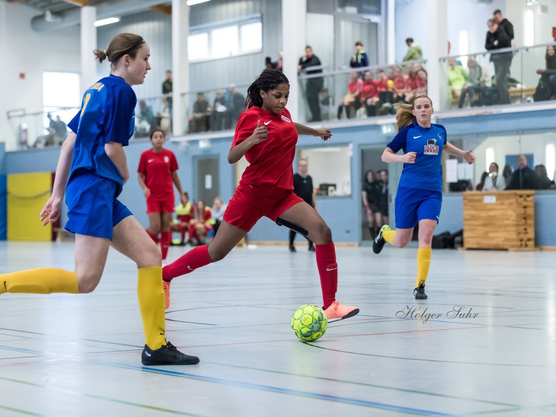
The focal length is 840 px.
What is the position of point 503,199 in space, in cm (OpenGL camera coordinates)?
(557, 22, -2078)

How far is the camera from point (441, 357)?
15.2 feet

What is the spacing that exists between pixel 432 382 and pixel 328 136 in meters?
3.11

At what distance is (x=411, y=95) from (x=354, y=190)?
405 centimetres

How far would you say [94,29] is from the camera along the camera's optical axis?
32925mm

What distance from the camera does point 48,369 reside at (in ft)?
14.2

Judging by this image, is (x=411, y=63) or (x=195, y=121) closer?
(x=411, y=63)

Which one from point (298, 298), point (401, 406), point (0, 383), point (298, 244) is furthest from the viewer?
point (298, 244)

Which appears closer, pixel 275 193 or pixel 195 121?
pixel 275 193

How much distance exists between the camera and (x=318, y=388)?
3.80 meters

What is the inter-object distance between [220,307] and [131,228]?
3.19 meters

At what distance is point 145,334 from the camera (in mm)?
4455

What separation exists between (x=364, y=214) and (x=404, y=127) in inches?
636

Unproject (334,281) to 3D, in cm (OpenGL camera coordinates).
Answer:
(40, -52, -607)

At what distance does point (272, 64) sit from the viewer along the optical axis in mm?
25844

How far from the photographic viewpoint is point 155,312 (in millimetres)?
4513

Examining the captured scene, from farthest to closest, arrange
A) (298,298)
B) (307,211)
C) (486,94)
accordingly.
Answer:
1. (486,94)
2. (298,298)
3. (307,211)

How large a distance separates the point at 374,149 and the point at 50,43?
63.8 feet

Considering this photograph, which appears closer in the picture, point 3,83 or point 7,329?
point 7,329

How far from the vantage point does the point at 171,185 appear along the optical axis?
13348mm

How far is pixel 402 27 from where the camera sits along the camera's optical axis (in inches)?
1214

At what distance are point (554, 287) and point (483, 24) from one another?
67.3 ft

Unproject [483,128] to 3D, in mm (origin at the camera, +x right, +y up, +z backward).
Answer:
(5289, 2054, -21642)
